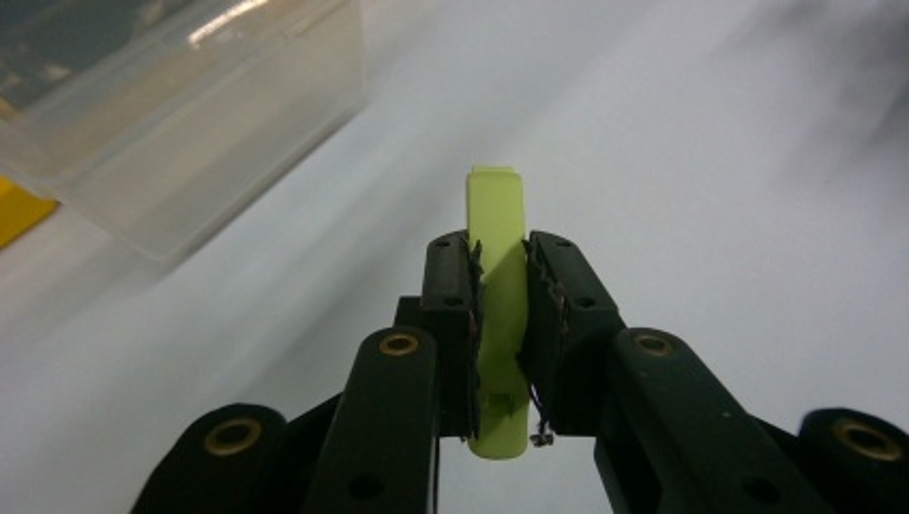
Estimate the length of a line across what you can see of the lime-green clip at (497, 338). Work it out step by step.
Actual span ≈ 5.9 cm
Edges: (496, 167), (499, 459)
Span in pixels = √((499 - 496)² + (459 - 167)²) = 292 px
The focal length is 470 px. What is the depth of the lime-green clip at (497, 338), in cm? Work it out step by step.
Depth = focal length × actual span / span in pixels = 470 × 5.9 / 292 = 9.5 cm
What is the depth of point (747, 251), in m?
0.220
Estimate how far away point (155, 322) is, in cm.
18.5
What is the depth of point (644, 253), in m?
0.215
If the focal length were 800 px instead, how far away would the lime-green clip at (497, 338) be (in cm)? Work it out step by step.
Depth = focal length × actual span / span in pixels = 800 × 5.9 / 292 = 16.2 cm
